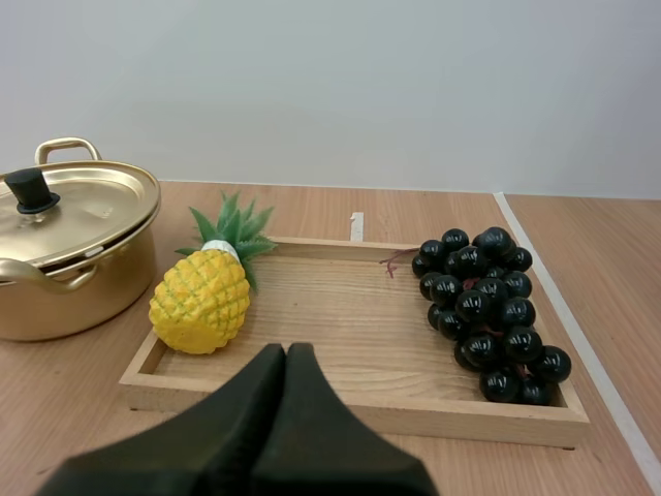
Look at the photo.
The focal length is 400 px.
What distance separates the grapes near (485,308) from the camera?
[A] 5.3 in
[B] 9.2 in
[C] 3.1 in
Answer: B
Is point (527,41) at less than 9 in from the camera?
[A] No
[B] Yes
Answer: A
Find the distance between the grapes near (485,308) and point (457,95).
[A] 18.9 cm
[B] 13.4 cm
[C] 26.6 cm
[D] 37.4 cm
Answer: C
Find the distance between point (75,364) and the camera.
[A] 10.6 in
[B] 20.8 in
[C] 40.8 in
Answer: A
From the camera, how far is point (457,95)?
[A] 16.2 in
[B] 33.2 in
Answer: A
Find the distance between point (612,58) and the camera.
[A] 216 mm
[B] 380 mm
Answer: B
